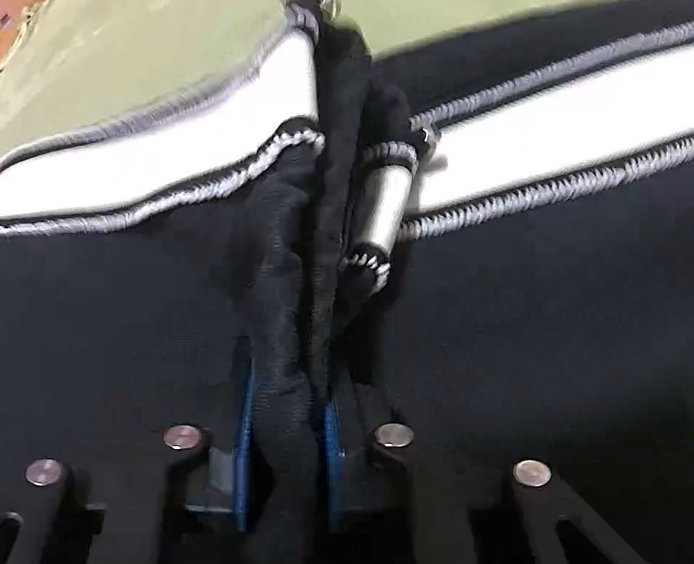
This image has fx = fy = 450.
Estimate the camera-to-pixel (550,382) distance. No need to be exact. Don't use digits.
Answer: eleven centimetres
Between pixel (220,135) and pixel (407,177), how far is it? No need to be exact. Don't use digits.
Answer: six centimetres
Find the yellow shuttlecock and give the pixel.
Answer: no yellow shuttlecock visible
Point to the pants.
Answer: (606,323)
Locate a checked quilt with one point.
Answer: no checked quilt in this image
